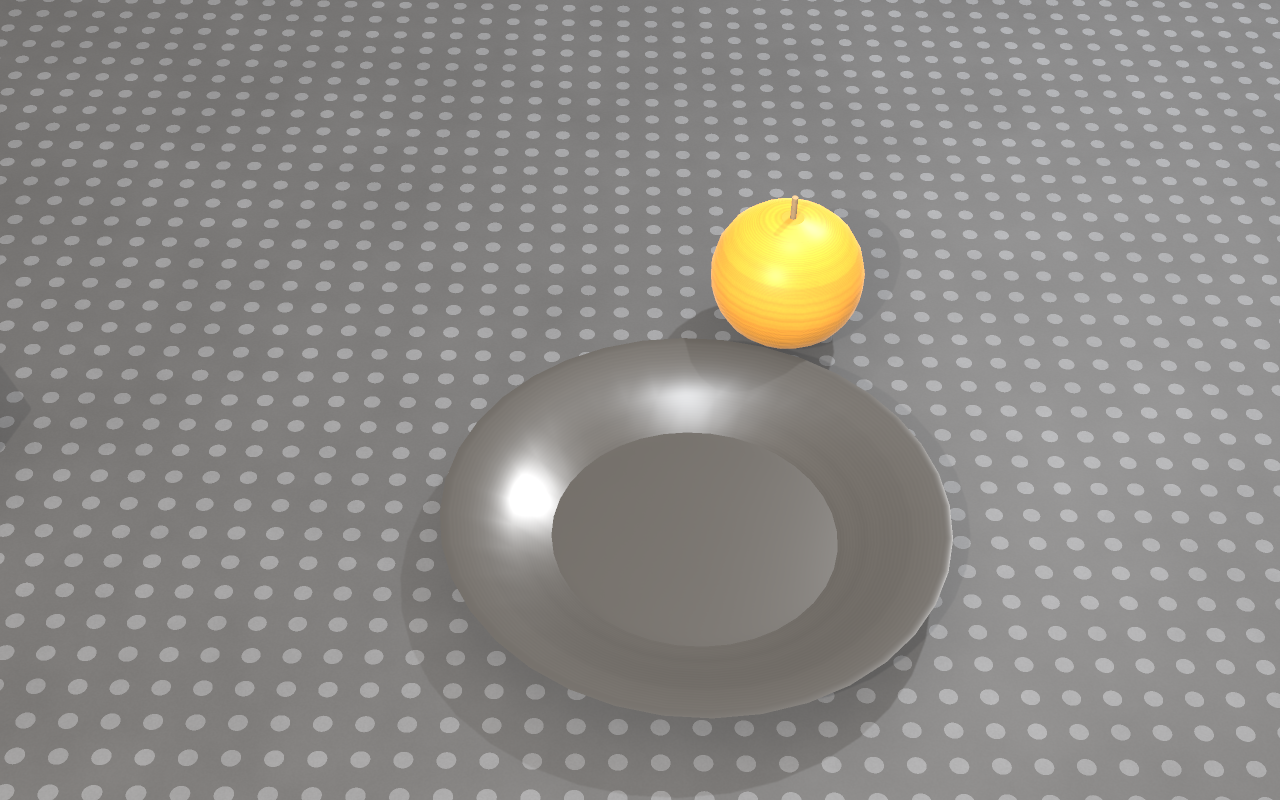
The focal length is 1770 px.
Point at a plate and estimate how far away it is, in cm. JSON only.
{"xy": [696, 528], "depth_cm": 66.0}
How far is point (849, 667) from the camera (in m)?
0.60
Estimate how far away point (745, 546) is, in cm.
65.4
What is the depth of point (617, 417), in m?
0.69
